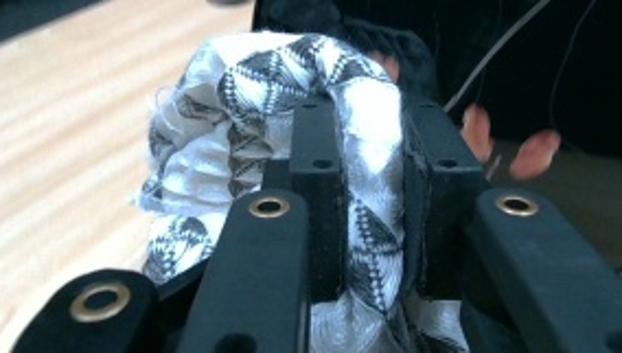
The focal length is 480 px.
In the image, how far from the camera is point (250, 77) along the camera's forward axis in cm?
10.1

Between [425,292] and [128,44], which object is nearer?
[425,292]

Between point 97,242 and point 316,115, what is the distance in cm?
19.4

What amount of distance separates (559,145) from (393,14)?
0.073m

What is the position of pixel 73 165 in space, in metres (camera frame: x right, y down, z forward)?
(-0.141, -0.007, 0.287)

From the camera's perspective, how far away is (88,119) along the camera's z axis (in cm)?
31.7

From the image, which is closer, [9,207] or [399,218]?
[399,218]

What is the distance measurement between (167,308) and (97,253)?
0.196 meters

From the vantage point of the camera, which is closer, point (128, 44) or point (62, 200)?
point (62, 200)

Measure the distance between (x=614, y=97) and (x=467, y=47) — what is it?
0.052 metres

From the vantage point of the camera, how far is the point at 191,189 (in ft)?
0.370

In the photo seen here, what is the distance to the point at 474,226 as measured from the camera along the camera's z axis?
7.3 cm

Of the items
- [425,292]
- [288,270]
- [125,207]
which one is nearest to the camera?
[288,270]

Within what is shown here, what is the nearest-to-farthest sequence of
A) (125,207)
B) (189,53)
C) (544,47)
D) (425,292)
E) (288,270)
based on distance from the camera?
(288,270) → (425,292) → (544,47) → (125,207) → (189,53)

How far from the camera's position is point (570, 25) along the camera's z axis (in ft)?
0.453

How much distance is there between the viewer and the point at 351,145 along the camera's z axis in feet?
0.311

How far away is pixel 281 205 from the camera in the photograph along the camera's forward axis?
7.3cm

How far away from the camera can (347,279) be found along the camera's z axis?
3.38 inches

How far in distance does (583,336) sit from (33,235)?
0.267 meters

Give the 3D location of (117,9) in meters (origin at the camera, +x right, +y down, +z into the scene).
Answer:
(-0.174, -0.150, 0.426)

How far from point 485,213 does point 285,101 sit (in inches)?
1.95

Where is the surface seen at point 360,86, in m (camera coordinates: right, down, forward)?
(0.011, -0.019, 0.100)

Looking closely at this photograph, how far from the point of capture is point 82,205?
265mm
